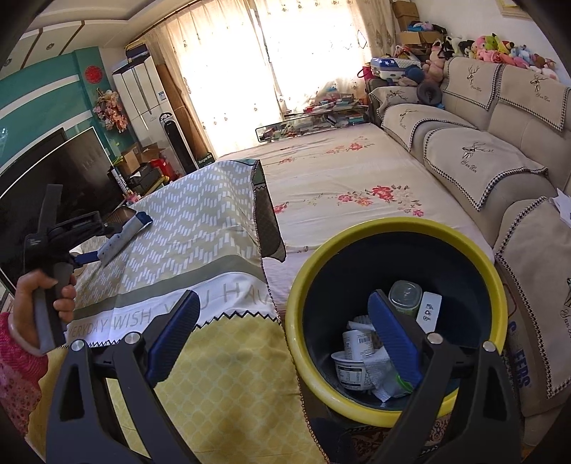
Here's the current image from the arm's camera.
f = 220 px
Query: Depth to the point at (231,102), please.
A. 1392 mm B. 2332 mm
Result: B
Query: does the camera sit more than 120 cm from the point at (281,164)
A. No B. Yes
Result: B
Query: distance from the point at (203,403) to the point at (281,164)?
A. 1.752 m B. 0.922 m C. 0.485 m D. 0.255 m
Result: A
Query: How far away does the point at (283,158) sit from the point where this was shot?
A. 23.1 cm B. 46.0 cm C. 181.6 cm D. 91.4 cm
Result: C
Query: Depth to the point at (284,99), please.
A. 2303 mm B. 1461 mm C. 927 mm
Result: A
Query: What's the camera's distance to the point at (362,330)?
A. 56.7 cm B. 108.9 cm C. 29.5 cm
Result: C
